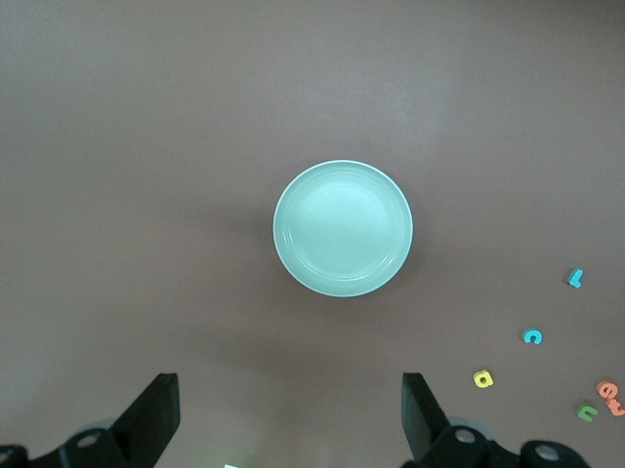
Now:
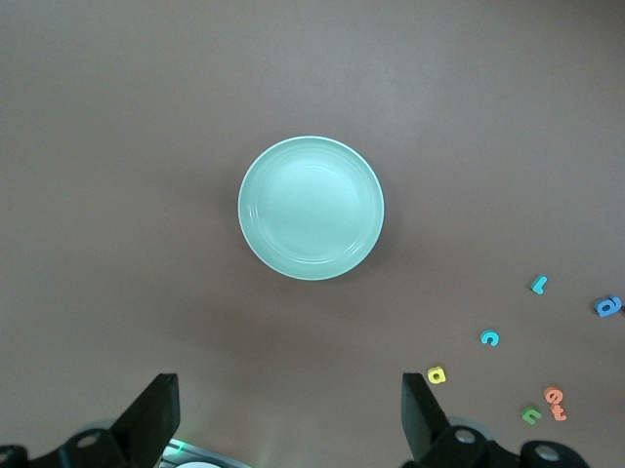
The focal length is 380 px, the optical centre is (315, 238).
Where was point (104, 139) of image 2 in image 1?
[144, 186]
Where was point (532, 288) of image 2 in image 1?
[569, 282]
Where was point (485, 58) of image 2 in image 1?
[492, 67]
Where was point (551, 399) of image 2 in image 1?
[605, 393]
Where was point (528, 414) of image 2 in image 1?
[584, 411]
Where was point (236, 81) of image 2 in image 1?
[260, 118]
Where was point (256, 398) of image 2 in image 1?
[307, 418]
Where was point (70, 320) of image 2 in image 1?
[125, 357]
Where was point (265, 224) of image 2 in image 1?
[299, 248]
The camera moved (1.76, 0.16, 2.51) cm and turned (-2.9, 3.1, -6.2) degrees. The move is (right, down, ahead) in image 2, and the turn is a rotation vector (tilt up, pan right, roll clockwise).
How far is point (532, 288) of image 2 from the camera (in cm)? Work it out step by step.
In image 1: (569, 282)
Lens distortion: small
Without the rotation = (569, 282) rotated by (2.9, -3.1, 6.2) degrees = (534, 286)
Shift in x = 534 − 532 = 2 px, too small to triangulate
Depth ≈ 54.0 cm
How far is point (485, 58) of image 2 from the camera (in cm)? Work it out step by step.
In image 1: (492, 67)
Lens distortion: small
Without the rotation = (492, 67) rotated by (2.9, -3.1, 6.2) degrees = (490, 67)
Shift in y = 67 − 58 = 9 px, too small to triangulate
Depth ≈ 47.3 cm
